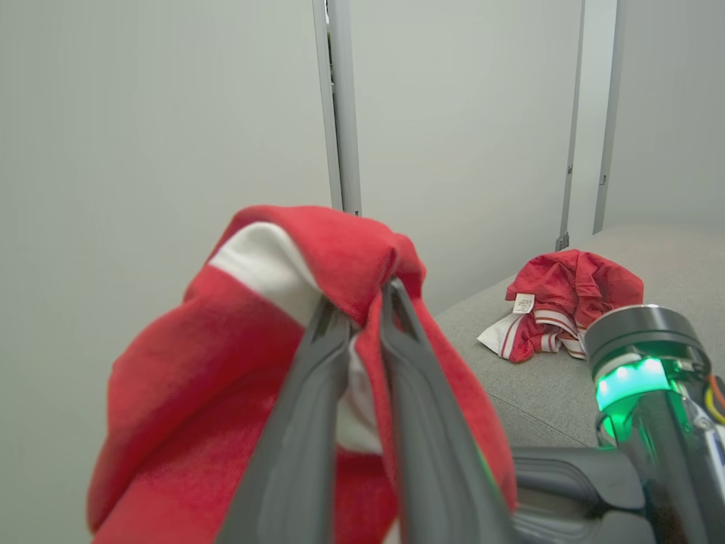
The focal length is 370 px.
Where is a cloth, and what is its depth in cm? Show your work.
Location: (580, 285)
Edge pixels: (526, 360), (602, 258)
Size in pixels = sqrt((602 - 526)^2 + (360 - 258)^2) = 127 px
Physical size ≈ 16.1 cm
Distance from the camera = focal length * physical size / size in pixels = 370 * 16.1 / 127 = 46.9 cm
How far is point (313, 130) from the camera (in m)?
0.672
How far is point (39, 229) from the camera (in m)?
0.441
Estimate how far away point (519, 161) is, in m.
1.159
